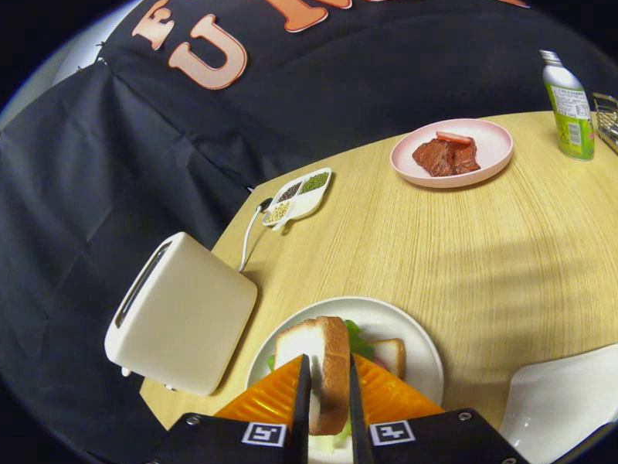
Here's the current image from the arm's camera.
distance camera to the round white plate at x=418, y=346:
17 centimetres
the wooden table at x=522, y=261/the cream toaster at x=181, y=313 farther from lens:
the cream toaster
